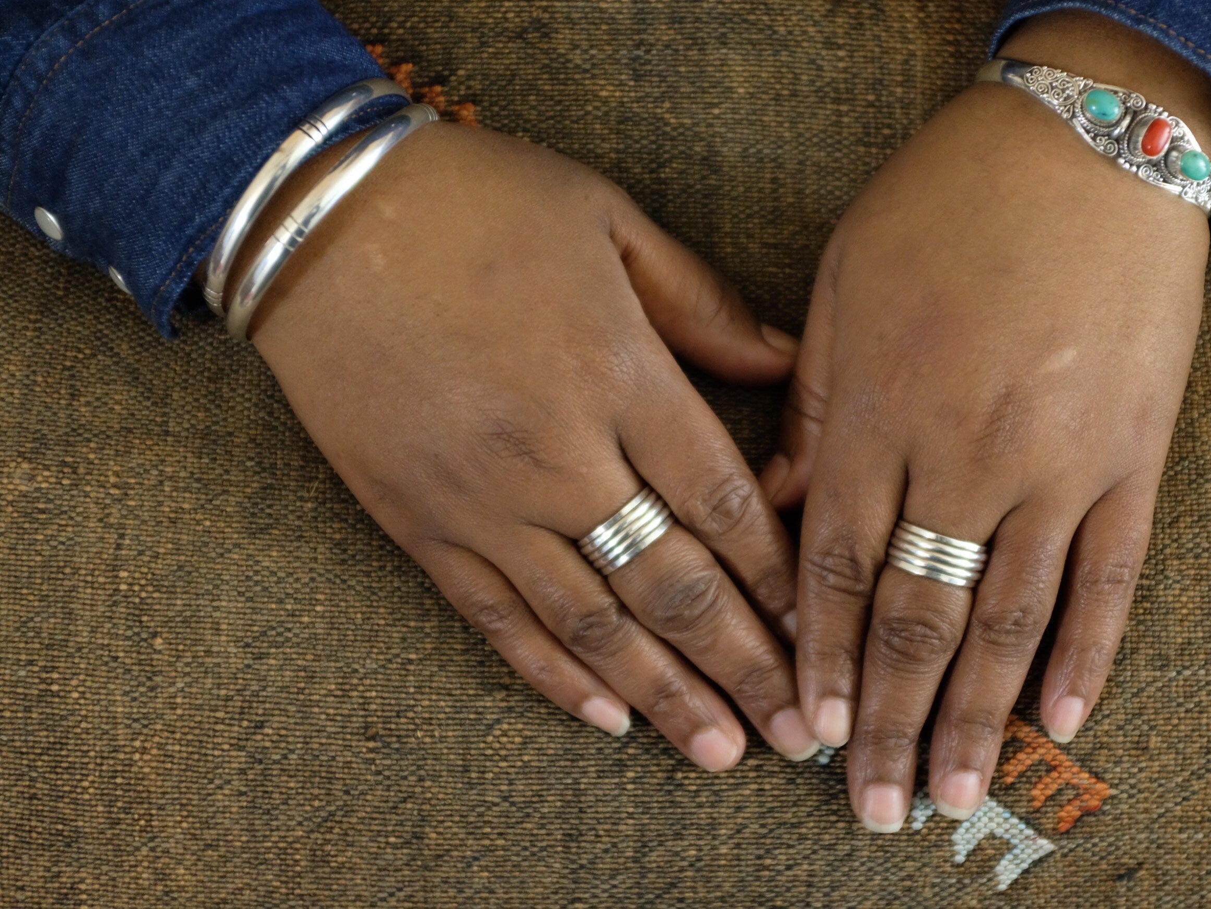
From the lens, the silver ring at (936, 555) is about 367 millimeters away.
As far as I can tell, the point at (897, 538) is 371 millimeters from the camera.
The silver bangle bracelet at (1119, 127) appears at a camera distance of 381 millimeters.
